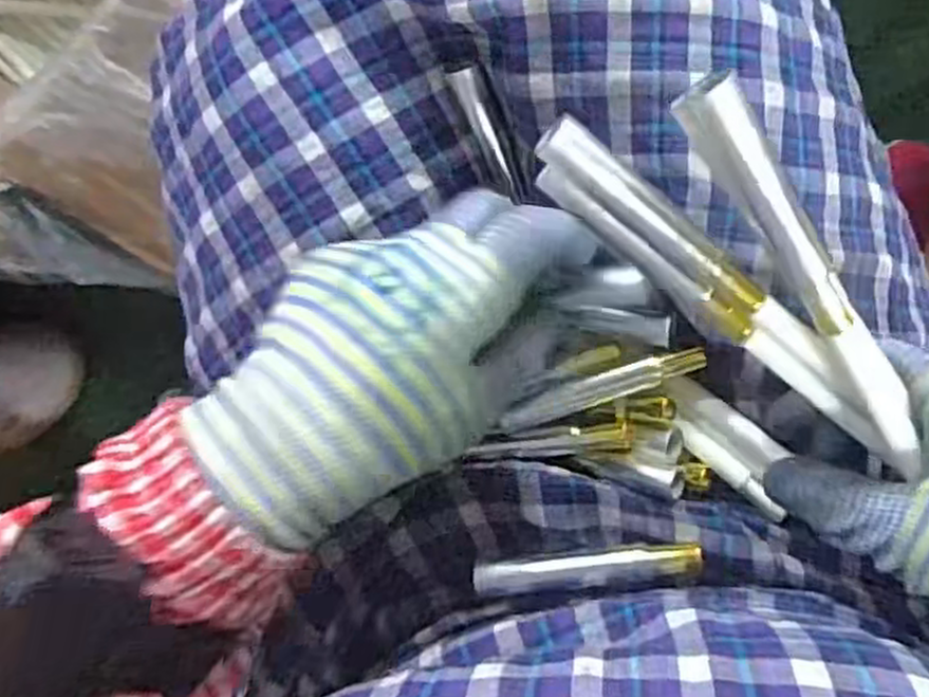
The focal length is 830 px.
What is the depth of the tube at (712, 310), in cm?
27.3
